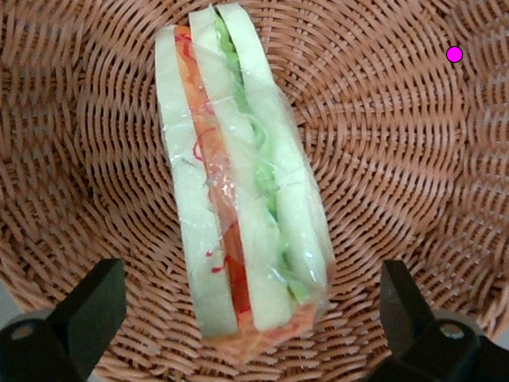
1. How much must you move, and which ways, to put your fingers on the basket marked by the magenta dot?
right 0.100 m, then up 0.079 m, then forward 0.079 m
